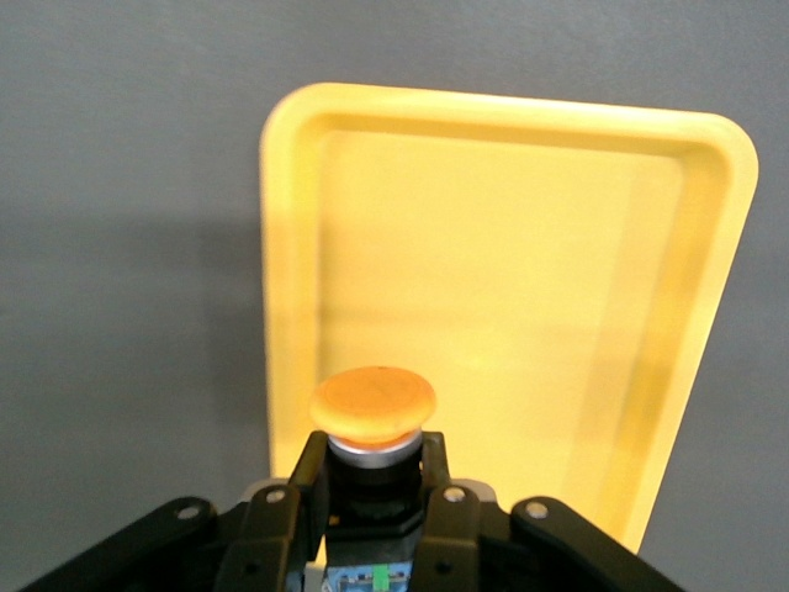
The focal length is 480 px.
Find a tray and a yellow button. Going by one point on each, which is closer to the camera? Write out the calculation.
Tray: pixel (522, 252), depth: about 29.5 cm
Yellow button: pixel (374, 406), depth: about 14.3 cm
Depths: 14.3 < 29.5
Closer: yellow button
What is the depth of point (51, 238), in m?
0.300
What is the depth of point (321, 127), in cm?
25.8
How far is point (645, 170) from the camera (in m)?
0.277
